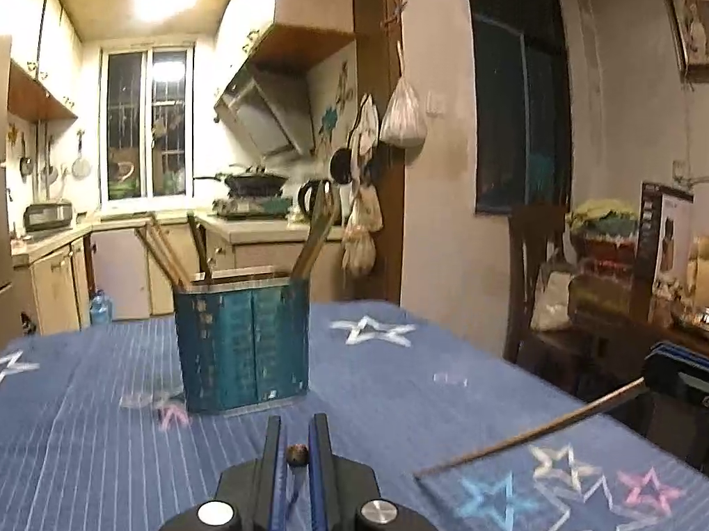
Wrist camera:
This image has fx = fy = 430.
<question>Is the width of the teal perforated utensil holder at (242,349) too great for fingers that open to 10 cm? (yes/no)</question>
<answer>Yes.</answer>
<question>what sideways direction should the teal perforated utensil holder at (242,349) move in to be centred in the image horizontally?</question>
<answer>right</answer>
